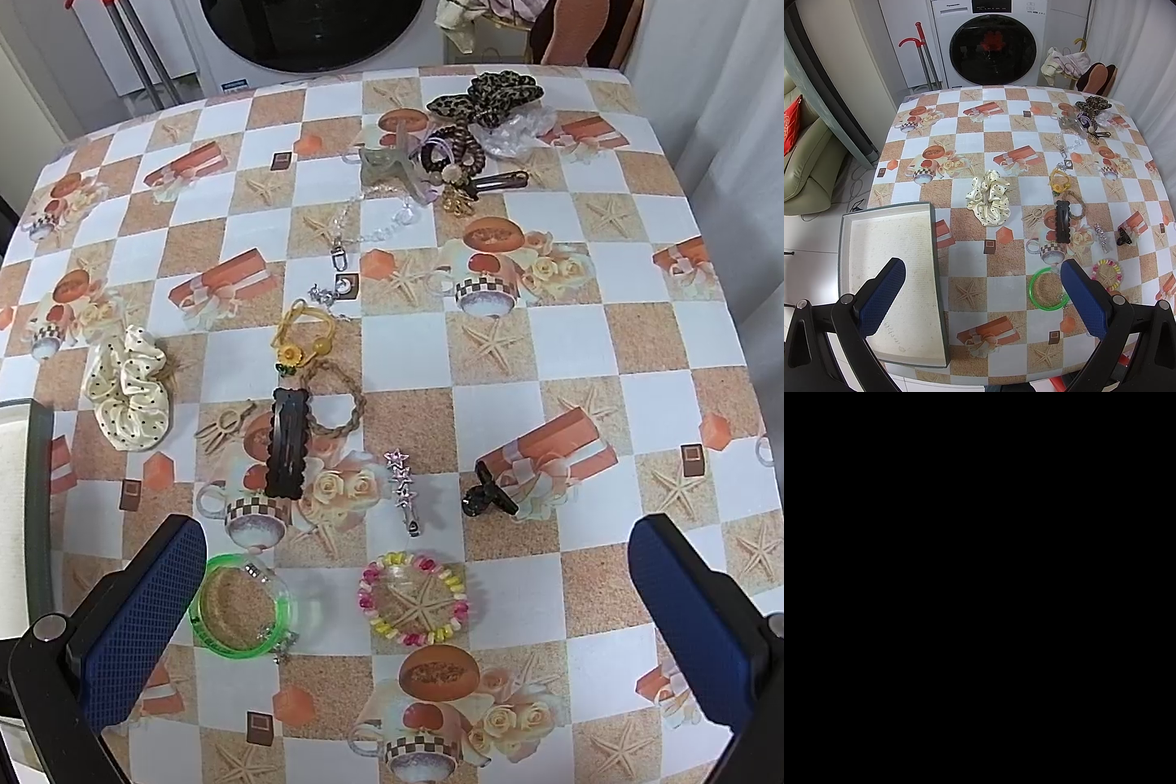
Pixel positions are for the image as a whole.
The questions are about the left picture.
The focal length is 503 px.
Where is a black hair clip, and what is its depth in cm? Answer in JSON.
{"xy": [288, 443], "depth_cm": 35.4}
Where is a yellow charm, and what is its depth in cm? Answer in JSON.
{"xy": [299, 335], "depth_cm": 39.5}
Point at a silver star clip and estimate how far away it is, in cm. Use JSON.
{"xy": [406, 490], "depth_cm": 34.4}
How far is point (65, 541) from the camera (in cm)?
33.3
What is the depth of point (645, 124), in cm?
48.0
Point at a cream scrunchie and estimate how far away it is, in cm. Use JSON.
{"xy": [130, 398], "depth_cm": 36.1}
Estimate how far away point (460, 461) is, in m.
0.352
